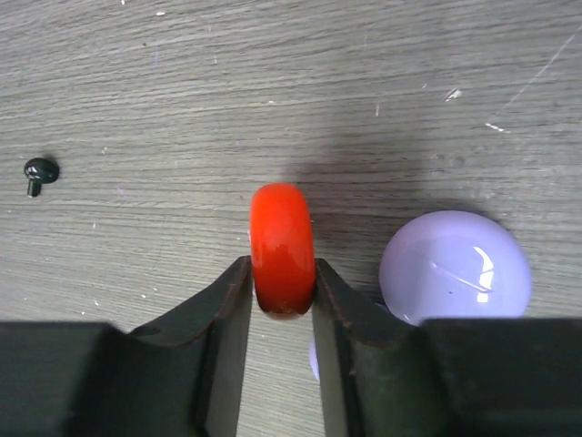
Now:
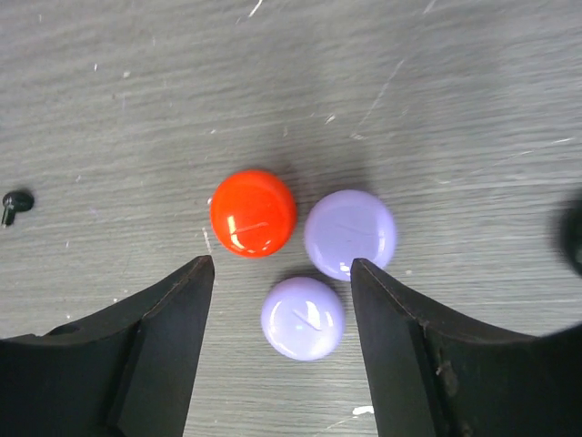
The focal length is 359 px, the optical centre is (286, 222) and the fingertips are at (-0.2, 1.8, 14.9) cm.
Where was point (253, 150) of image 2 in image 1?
[325, 134]
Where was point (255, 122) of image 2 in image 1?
[333, 92]
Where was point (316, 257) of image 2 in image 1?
[398, 303]
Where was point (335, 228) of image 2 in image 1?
[431, 267]
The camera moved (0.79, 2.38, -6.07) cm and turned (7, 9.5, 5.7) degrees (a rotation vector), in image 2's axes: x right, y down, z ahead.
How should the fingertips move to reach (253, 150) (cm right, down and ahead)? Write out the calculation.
Same point in image 1: (325, 134)
Lens distortion: small
With the camera's turn undone = (325, 134) rotated by (-7, -9.5, -5.7) degrees = (259, 179)
Disparity in y = 179 - 150 = 29 px
Pixels from centre = 179 - 222 = -43 px
Depth = (focal length * move down - pixels from centre * move ahead) / disparity = (359 * 2.38 - (-43) * (-6.07)) / 29 = (854.42 - 261.01) / 29 = 593.41 / 29 = 20.5 cm
Right of the camera = (x - centre x) * depth / focal length = (253 - 286) * 20.5 / 359 = -1.9 cm
Down from the camera = (y - centre y) * depth / focal length = (150 - 222) * 20.5 / 359 = -4.1 cm
Offset = (right, down, depth) - fingertips = (-1.9, -4.1, 20.5) - (-0.2, 1.8, 14.9) = (-1.7, -5.9, 5.6) cm
If I closed now, would that point be between the fingertips? no
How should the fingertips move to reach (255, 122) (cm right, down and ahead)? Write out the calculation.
Same point in image 1: (333, 92)
Lens distortion: small
With the camera's turn undone = (333, 92) rotated by (-7, -9.5, -5.7) degrees = (262, 139)
Disparity in y = 139 - 122 = 17 px
Pixels from centre = 139 - 222 = -83 px
Depth = (focal length * move down - pixels from centre * move ahead) / disparity = (359 * 2.38 - (-83) * (-6.07)) / 17 = (854.42 - 503.81) / 17 = 350.61 / 17 = 20.6 cm
Right of the camera = (x - centre x) * depth / focal length = (255 - 286) * 20.6 / 359 = -1.8 cm
Down from the camera = (y - centre y) * depth / focal length = (122 - 222) * 20.6 / 359 = -5.7 cm
Offset = (right, down, depth) - fingertips = (-1.8, -5.7, 20.6) - (-0.2, 1.8, 14.9) = (-1.6, -7.5, 5.7) cm
If I closed now, would that point be between the fingertips? no
